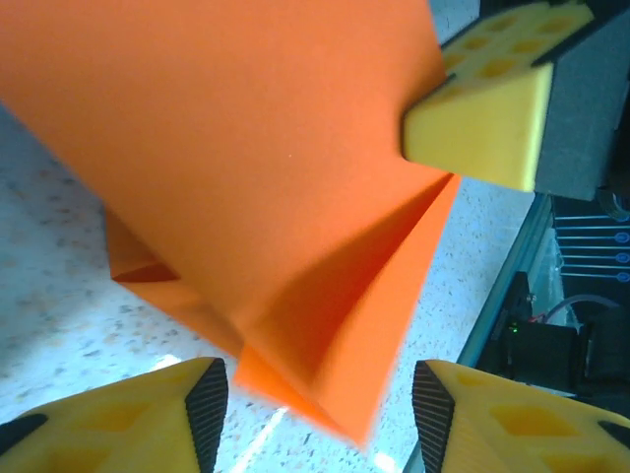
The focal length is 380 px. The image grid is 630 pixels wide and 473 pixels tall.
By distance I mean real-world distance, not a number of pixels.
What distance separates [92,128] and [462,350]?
341 mm

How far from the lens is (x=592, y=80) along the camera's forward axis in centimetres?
10.1

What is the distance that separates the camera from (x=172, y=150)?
0.243 ft

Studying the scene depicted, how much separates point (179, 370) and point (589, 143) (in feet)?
0.416

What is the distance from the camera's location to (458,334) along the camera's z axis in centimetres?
32.6

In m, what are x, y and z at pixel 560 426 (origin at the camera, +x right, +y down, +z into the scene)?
(0.042, 0.032, 0.064)

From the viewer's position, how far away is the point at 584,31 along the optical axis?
9.8cm

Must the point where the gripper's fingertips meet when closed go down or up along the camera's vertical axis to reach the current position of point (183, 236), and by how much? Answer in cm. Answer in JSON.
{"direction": "up", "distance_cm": 3.4}

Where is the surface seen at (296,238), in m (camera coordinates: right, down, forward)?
(-0.005, 0.001, 0.096)

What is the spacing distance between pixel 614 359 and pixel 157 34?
39.0cm

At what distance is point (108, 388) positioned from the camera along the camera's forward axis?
0.073m

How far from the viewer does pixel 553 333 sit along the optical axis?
362mm

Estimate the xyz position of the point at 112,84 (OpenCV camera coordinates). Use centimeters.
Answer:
(-3.5, -2.6, 6.6)

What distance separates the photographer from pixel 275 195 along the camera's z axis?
0.294 ft

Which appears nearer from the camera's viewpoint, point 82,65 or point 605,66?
point 82,65

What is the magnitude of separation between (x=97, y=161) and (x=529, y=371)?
405 mm

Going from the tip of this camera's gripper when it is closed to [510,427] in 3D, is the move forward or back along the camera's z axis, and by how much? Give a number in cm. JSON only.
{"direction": "back", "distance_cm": 2.8}

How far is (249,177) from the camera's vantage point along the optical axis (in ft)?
0.278

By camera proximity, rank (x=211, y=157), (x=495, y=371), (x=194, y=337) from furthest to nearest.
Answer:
1. (x=495, y=371)
2. (x=194, y=337)
3. (x=211, y=157)

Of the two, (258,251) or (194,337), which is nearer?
(258,251)

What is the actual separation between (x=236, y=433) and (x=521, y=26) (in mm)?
177

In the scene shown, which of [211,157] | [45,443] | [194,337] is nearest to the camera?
[45,443]

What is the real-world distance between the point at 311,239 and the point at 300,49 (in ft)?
0.147

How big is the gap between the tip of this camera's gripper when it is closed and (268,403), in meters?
0.086

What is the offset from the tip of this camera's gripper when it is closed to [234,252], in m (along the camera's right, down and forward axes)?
(-0.020, -0.030, -0.005)

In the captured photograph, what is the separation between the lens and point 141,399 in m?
0.070

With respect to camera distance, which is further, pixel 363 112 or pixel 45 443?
pixel 363 112
